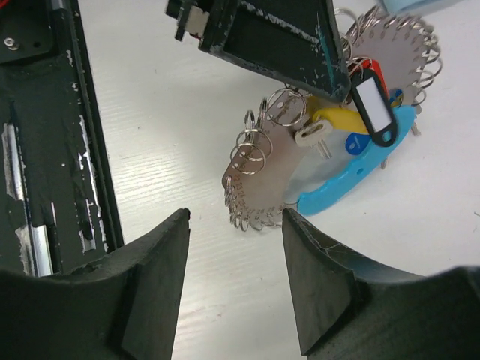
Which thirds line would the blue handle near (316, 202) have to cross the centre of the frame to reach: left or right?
left
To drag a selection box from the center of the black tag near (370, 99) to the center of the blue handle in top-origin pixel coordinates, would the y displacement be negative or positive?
positive
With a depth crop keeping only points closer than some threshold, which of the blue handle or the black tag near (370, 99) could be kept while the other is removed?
the black tag
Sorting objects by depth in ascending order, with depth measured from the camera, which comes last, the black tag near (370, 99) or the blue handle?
the blue handle
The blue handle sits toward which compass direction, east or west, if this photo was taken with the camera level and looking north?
east
